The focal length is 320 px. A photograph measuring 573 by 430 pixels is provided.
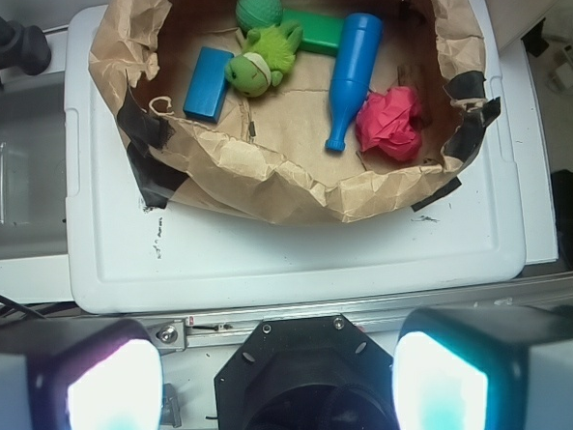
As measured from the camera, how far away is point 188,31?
0.292 meters

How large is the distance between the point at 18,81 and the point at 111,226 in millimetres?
190

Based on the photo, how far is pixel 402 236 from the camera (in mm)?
288

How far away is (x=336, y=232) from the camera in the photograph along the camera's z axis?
0.935ft

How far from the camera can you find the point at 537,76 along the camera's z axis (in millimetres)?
305

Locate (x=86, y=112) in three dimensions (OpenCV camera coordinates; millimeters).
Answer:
(-187, -97, 283)

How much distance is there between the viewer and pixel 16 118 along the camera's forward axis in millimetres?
291

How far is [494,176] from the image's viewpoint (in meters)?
0.296

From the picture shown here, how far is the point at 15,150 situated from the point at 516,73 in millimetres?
500

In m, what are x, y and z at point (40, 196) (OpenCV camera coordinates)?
(-0.239, -0.019, 0.285)

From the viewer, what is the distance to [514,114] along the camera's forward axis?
11.83 inches

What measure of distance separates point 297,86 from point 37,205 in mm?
275

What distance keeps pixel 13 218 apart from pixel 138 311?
6.29 inches

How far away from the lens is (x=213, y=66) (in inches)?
11.06

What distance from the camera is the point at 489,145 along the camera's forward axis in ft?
0.977

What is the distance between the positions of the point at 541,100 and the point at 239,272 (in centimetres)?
33.5

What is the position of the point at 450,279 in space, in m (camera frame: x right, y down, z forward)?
(0.147, 0.057, 0.285)

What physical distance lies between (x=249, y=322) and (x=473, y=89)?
0.775 ft
